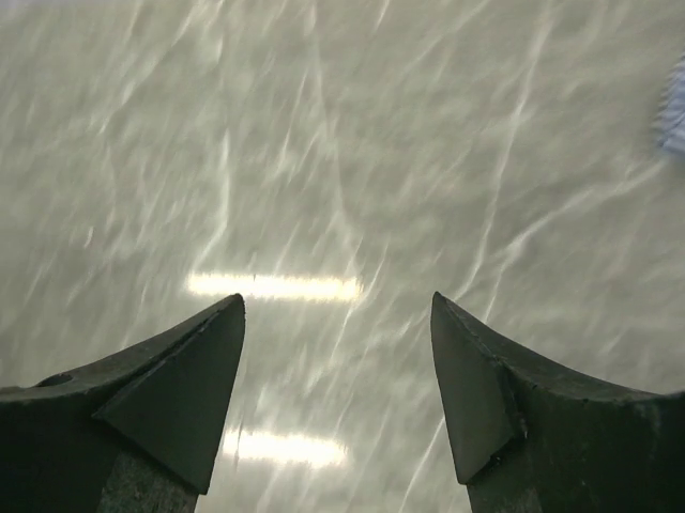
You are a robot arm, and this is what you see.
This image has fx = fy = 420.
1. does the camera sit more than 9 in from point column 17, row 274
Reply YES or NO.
YES
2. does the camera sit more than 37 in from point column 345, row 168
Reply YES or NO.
NO
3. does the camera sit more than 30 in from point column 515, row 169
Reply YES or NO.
NO
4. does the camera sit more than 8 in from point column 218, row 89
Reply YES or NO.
YES
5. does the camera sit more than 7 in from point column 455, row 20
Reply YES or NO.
YES
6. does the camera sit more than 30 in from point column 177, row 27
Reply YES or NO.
NO
